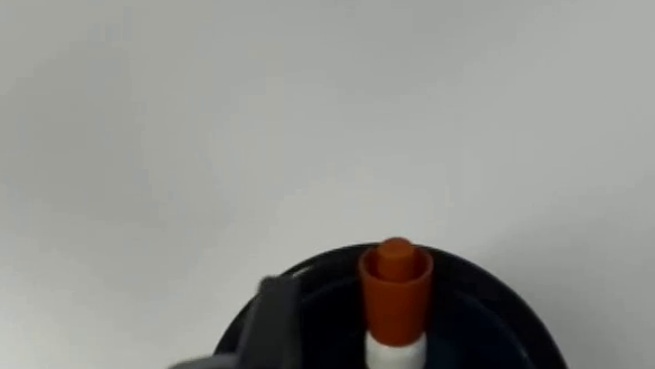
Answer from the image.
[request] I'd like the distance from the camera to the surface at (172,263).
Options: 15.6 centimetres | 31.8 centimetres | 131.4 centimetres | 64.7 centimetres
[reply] 31.8 centimetres
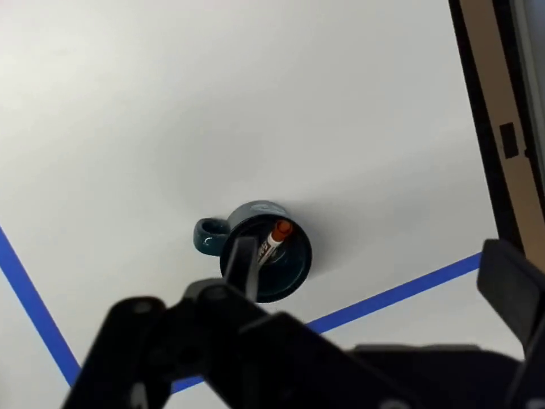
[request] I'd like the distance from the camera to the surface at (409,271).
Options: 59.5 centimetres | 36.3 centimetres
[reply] 59.5 centimetres
